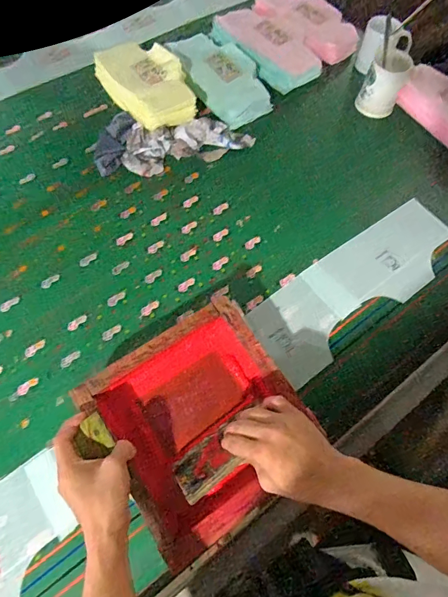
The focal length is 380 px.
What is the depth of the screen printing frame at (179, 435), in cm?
51.8
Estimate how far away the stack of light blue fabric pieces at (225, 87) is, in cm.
89.9
